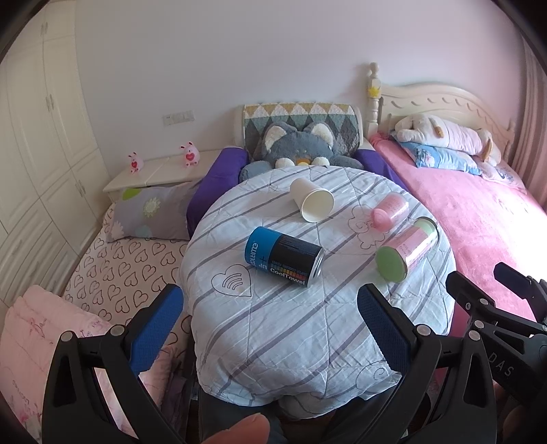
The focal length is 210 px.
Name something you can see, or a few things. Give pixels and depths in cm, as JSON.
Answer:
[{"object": "grey plush cat", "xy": [301, 146], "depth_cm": 101.8}, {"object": "small pink cup", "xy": [390, 211], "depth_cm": 36.1}, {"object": "pink-green canister", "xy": [406, 249], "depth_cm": 27.5}, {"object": "white paper cup", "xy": [313, 201], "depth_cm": 41.3}, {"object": "heart-print mattress", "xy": [119, 266], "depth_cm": 92.9}, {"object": "round striped table", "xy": [291, 324], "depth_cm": 27.3}]

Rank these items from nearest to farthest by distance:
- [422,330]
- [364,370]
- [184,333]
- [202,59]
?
[422,330]
[364,370]
[184,333]
[202,59]

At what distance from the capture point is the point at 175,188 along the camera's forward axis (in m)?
1.133

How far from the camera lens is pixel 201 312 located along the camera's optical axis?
0.995 ft

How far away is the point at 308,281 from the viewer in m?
0.289

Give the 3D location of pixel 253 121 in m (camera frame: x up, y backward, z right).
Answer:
(0.603, -1.117, -0.090)

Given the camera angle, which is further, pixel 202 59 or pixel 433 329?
pixel 202 59

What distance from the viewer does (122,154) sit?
1.480 metres

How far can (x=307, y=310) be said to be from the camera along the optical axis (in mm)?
287

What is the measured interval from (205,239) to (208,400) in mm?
347

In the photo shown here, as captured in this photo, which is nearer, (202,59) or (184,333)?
(184,333)

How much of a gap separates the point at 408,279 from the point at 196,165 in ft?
4.330

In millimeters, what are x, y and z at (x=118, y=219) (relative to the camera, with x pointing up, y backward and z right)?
(38, -1069, -932)

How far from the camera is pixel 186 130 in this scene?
135.6cm

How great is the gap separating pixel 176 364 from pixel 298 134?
1.175 m

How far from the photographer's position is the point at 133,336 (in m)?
0.062

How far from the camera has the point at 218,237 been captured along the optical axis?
1.363ft

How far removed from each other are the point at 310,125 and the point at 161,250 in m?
1.038
